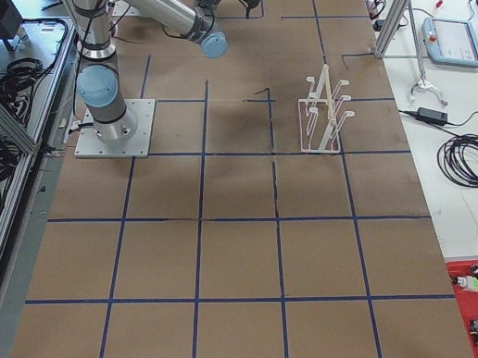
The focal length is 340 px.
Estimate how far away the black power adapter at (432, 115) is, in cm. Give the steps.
Physical size ≈ 10.9 cm
Opposite edges: (418, 112), (447, 118)
Size in the image = √((447 - 418)² + (118 - 112)²) = 30 px
Distance = focal length · physical size / size in the image = 340 · 10.9 / 30 = 123.5 cm
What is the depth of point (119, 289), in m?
0.96
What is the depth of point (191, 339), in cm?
89.6
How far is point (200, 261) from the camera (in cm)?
100.0
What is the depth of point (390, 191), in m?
1.10
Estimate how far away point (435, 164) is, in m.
1.24
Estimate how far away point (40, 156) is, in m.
2.05
